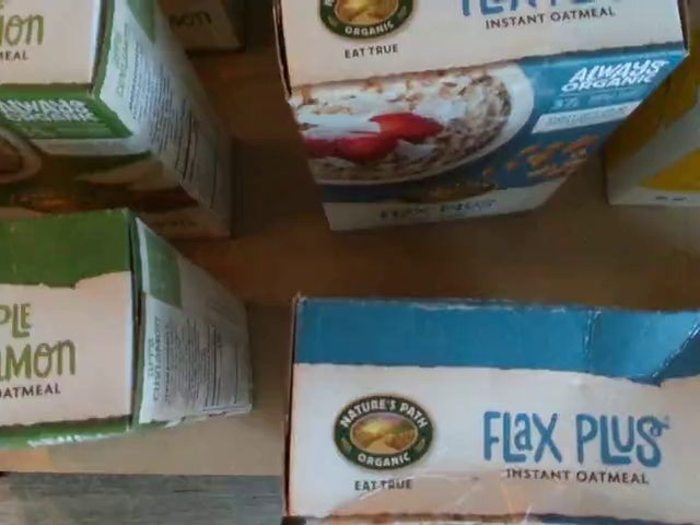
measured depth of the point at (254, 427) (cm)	38.4
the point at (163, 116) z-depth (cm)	29.1
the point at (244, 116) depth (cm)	42.5
